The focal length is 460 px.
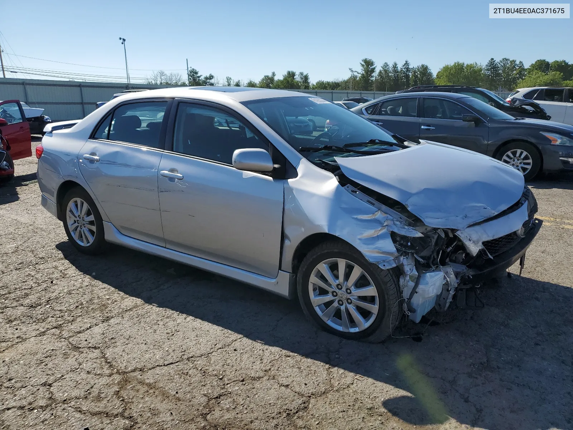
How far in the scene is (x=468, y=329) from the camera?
3449mm

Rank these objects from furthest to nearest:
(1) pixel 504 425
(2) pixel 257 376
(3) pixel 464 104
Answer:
(3) pixel 464 104 > (2) pixel 257 376 > (1) pixel 504 425

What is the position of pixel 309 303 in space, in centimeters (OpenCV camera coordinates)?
(17, 66, 341)

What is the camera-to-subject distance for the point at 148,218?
165 inches

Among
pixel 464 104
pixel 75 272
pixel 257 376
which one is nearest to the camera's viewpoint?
pixel 257 376

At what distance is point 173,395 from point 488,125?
787 centimetres

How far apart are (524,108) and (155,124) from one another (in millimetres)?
10848

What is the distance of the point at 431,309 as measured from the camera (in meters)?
3.19

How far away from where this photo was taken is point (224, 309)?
12.6 feet

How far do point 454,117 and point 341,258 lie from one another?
6.85 meters

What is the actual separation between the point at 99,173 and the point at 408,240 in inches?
121

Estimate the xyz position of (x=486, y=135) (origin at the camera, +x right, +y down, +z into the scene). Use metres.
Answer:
(3.75, -1.48, 8.60)

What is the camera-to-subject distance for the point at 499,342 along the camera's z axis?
129 inches

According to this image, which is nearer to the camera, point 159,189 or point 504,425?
point 504,425

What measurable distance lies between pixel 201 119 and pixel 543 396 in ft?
10.6

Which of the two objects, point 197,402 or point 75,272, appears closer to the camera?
point 197,402

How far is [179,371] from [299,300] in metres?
1.00

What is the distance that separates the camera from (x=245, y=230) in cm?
356

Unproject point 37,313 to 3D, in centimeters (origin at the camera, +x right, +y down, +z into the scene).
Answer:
(-206, 82, 381)

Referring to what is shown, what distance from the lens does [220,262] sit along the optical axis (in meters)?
3.86

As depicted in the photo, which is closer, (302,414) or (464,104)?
(302,414)

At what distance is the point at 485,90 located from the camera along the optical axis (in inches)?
501

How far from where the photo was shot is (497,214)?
3271 millimetres
